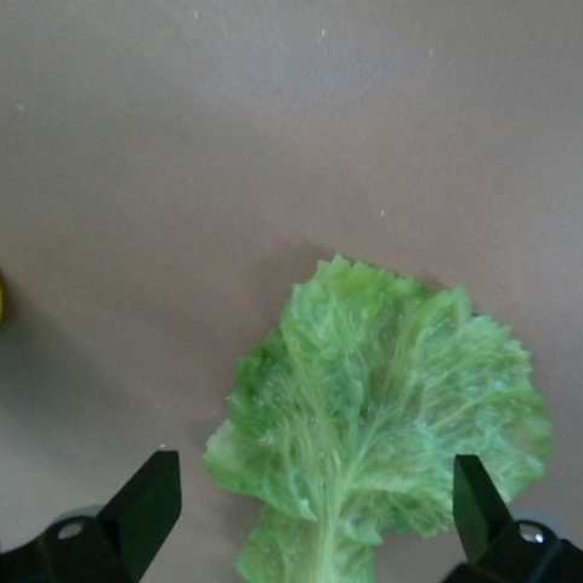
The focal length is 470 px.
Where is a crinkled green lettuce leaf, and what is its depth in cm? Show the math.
Location: (379, 379)
Edges: (232, 489), (504, 327)
Apparent size = √((504 − 232)² + (489 − 327)²) = 317 px
True size ≈ 11.5 cm
Depth = focal length × true size ÷ apparent size = 470 × 11.5 ÷ 317 = 17.1 cm
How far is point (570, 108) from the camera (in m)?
0.150
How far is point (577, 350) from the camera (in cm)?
16.7
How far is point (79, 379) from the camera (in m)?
0.191
